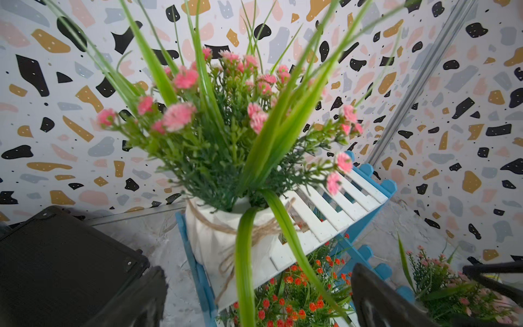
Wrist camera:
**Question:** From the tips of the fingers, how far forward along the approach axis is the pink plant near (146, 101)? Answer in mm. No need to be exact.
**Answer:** 26 mm.

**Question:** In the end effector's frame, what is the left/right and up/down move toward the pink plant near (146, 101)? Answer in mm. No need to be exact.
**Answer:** Left by 52 mm and up by 76 mm.

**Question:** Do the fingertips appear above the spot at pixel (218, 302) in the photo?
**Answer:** Yes.

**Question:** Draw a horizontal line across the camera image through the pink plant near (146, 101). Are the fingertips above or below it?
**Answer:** Below.

